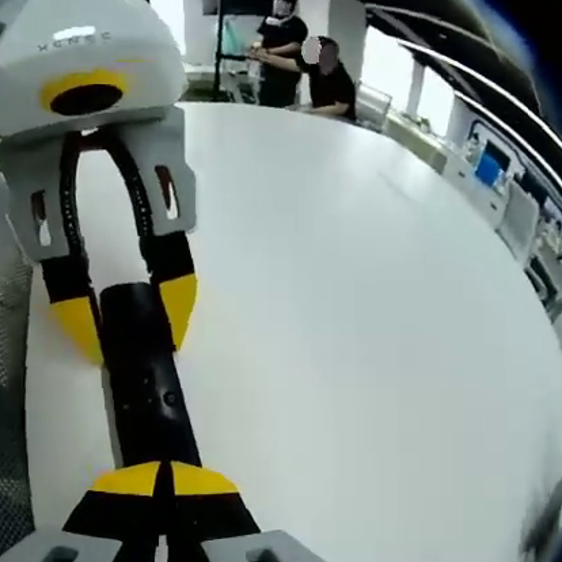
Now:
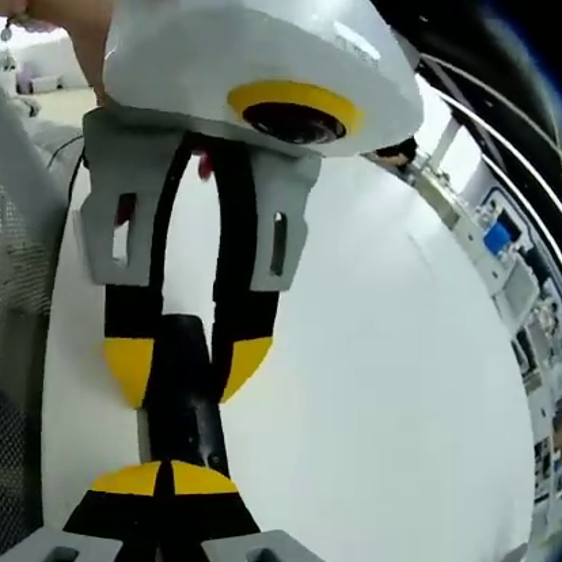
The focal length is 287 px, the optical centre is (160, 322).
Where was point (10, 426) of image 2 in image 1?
[5, 411]
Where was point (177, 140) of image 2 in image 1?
[60, 142]
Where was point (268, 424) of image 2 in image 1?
[231, 374]
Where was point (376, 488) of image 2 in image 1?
[376, 432]
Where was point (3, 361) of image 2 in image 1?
out of view
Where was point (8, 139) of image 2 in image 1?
out of view
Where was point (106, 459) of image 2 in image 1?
[77, 420]
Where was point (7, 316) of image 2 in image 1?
out of view
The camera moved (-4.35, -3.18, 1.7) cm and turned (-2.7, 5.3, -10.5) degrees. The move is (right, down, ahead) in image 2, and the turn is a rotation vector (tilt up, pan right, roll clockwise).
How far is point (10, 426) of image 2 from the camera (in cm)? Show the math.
In image 1: (5, 411)
Lens distortion: too large to triangulate
Depth by eye ≈ 15.3 cm
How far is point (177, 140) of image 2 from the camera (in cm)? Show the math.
In image 1: (60, 142)
Lens distortion: too large to triangulate
Depth by eye ≈ 8.2 cm
